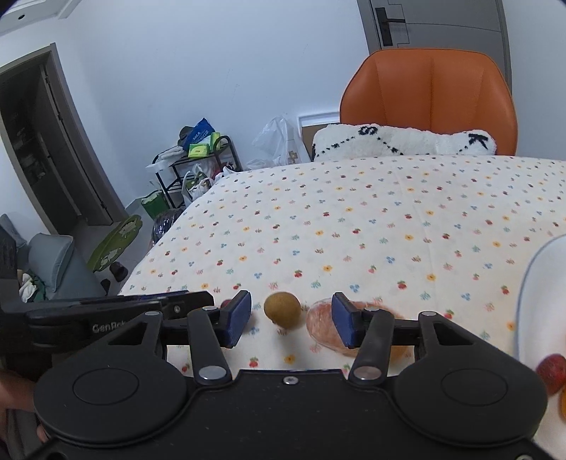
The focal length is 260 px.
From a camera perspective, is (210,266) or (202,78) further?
(202,78)

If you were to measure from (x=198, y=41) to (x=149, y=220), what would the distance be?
1535 mm

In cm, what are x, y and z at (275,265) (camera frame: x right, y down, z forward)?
(-1.5, 2.9, 24.4)

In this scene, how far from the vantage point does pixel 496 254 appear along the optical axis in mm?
180

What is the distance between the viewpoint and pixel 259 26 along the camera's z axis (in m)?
1.188

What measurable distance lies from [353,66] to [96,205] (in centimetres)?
269.3

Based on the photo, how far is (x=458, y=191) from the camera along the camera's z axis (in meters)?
0.261

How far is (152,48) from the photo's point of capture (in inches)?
53.09

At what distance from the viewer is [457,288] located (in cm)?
17.1

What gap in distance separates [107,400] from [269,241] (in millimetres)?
239

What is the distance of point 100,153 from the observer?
6.428ft

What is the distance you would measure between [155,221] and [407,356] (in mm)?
1949

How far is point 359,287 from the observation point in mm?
200

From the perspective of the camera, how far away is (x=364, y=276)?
0.208 m

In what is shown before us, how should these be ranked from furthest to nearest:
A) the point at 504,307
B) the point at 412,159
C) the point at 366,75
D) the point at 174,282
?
the point at 366,75
the point at 412,159
the point at 174,282
the point at 504,307

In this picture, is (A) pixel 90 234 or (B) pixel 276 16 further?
(A) pixel 90 234

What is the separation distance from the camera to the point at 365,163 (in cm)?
36.3

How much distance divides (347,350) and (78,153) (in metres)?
2.835

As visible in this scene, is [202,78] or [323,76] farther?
[202,78]

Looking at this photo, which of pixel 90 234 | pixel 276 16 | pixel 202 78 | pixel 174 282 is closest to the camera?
pixel 174 282

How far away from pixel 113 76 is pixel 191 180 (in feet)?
4.120

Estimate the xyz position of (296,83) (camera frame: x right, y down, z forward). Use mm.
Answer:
(33, -898, 1400)

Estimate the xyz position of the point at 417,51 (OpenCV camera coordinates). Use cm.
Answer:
(34.5, -49.8, 53.3)
